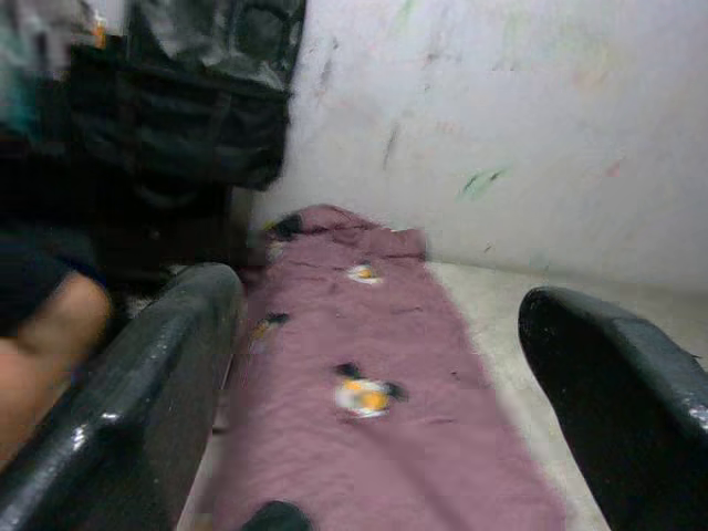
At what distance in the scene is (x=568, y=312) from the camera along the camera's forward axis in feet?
0.274

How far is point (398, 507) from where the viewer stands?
0.525 meters

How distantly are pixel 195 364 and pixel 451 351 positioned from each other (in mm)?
846

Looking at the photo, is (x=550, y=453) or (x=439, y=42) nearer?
(x=550, y=453)

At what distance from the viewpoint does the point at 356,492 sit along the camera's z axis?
0.533 m

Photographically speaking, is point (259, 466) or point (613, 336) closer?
point (613, 336)

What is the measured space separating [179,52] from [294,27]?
0.967ft

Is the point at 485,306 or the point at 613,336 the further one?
the point at 485,306

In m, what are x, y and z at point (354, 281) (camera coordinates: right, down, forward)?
(-0.002, 0.039, 1.061)

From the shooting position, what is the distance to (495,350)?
37.95 inches

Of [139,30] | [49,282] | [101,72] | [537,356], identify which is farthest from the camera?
[139,30]

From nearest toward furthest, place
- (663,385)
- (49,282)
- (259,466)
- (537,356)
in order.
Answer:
(663,385) → (537,356) → (259,466) → (49,282)

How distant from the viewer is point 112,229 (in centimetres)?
93.7

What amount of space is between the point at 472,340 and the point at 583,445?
37.19 inches

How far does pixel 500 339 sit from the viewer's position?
1012mm

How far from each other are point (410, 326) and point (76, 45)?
2.703 feet

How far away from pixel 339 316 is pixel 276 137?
0.394 meters

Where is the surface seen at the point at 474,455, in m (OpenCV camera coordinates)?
(0.165, 0.264, 0.621)

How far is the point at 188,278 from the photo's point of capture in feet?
0.286

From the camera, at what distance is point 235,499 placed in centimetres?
53.8

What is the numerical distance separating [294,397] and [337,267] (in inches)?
18.55

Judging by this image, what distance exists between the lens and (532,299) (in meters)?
0.099

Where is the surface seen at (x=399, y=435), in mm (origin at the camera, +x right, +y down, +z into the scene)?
(64, 244, 642)
